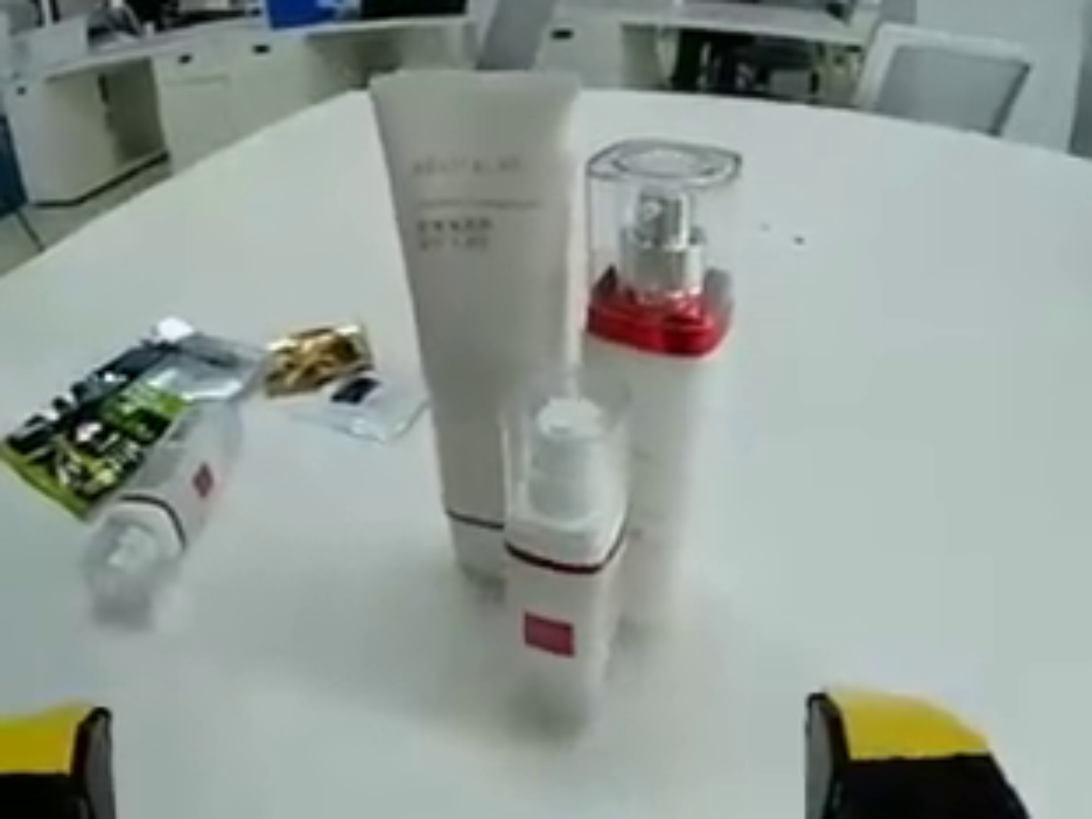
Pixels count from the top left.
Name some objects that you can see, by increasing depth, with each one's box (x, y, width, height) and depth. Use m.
small white spray bottle: [504, 371, 126, 357]; 0.171 m
small white spray bottle: [584, 140, 158, 486]; 0.191 m
white squeeze tube: [371, 70, 207, 511]; 0.204 m
gold foil packet: [262, 326, 112, 70]; 0.441 m
office chair: [854, 24, 178, 112]; 0.968 m

